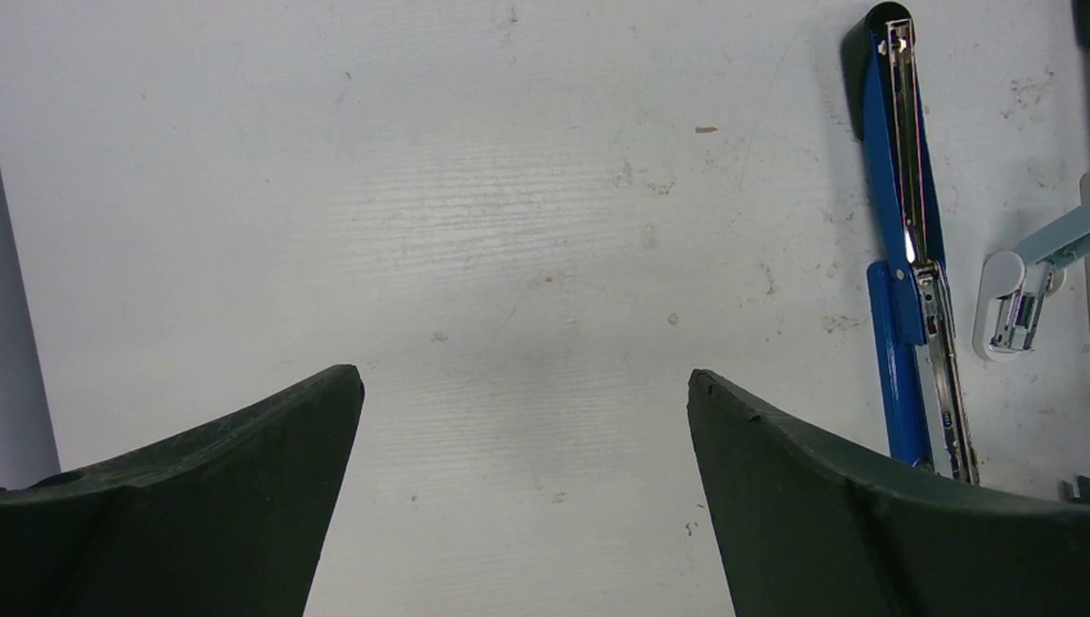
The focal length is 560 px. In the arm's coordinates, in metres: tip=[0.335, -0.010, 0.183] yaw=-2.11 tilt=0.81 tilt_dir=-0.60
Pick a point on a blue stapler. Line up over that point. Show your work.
Blue stapler: at (906, 277)
Spot straight below the gripper: (518, 321)
Gap right in the image ≈ 0.215 m
Gap up in the image ≈ 0.028 m
Image right, in the arm's axes = (cos(yaw), sin(yaw)) = (cos(-2.11), sin(-2.11)) = (-0.513, -0.858)
Image up, in the arm's axes = (-sin(yaw), cos(yaw)) = (0.858, -0.513)
Move = gap right × image right + gap up × image up = 0.215 × (-0.513, -0.858) + 0.028 × (0.858, -0.513) = (-0.086, -0.199) m
Target = tip + move = (0.335, -0.010) + (-0.086, -0.199) = (0.249, -0.209) m
Length of the move = √((-0.086)² + (-0.199)²) = 0.217 m
Already lined up (within 0.02 m)? 0.217 ≥ 0.02, so no
